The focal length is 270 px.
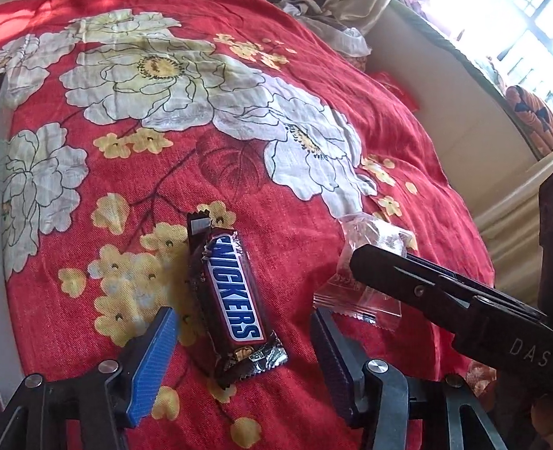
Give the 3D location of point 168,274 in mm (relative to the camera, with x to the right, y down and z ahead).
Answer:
(-52, 23, 122)

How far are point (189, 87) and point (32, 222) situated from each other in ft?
0.504

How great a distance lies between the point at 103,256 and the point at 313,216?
0.422 feet

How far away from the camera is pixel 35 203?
0.352 feet

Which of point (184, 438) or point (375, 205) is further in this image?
point (375, 205)

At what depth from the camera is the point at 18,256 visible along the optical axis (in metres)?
0.093

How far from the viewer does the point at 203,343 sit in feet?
0.389

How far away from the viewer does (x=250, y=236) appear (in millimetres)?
151

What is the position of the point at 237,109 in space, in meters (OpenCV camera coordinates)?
(-0.027, -0.086, 0.188)

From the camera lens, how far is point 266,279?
0.146 metres

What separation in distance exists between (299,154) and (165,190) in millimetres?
101

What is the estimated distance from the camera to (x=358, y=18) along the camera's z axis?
120.1 centimetres

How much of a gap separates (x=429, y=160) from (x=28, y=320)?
43.9 centimetres

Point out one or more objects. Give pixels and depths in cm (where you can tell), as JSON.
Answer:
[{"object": "window", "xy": [518, 4]}, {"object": "red floral bedspread", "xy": [297, 48], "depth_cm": 33.1}]

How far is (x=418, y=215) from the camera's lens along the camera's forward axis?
23.9cm

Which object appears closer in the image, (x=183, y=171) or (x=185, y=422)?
(x=185, y=422)

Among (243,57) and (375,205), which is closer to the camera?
(375,205)

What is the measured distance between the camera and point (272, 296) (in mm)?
143
